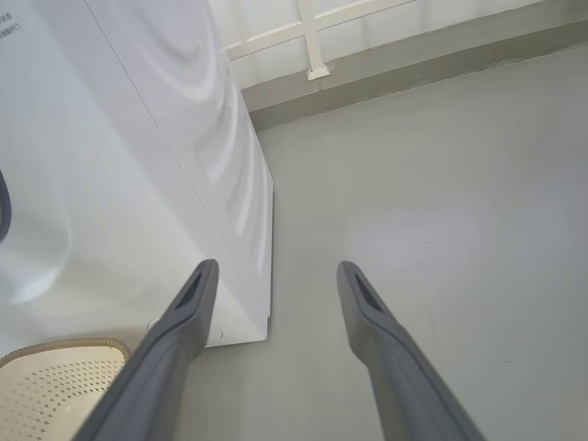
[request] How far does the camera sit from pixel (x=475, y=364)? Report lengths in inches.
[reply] 14.0 in.
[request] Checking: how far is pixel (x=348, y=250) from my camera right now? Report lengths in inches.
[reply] 20.4 in.
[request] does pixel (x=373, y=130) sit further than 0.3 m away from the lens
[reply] Yep.
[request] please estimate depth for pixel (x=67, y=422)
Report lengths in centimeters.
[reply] 42.3 cm.
